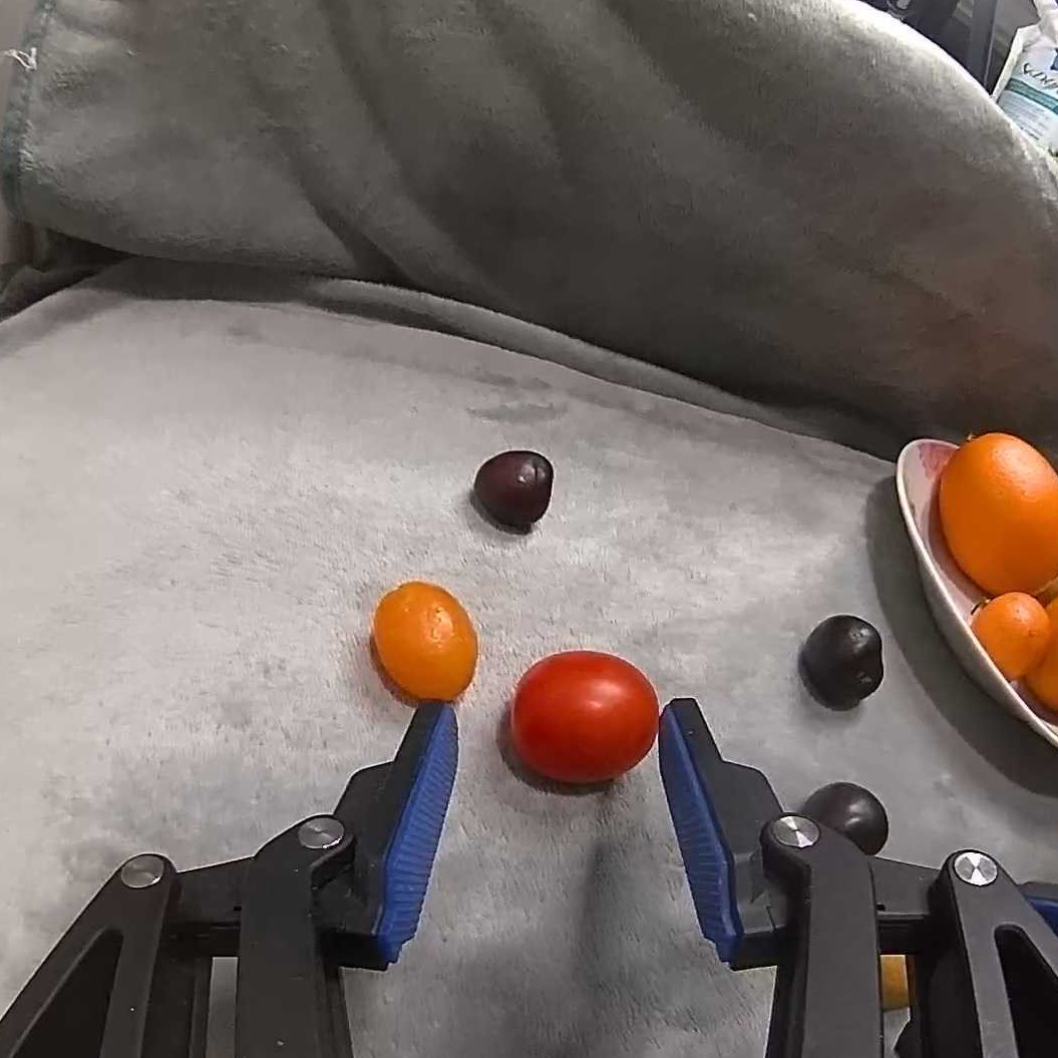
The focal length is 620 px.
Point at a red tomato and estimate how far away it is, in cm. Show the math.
Location: (584, 730)
Edges: (560, 785), (605, 652)
Size in the image = √((605 − 560)² + (785 − 652)²) = 140 px
Physical size ≈ 3.1 cm
Distance from the camera = focal length × physical size / size in the image = 620 × 3.1 / 140 = 13.7 cm
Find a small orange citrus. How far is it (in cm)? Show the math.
Location: (423, 640)
Edges: (369, 644), (478, 638)
Size in the image = √((478 − 369)² + (644 − 638)²) = 109 px
Physical size ≈ 2.5 cm
Distance from the camera = focal length × physical size / size in the image = 620 × 2.5 / 109 = 14.2 cm
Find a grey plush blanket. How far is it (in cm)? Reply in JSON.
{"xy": [119, 592], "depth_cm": 12.8}
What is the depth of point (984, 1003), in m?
0.041
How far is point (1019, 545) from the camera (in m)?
0.209
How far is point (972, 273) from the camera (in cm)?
20.6
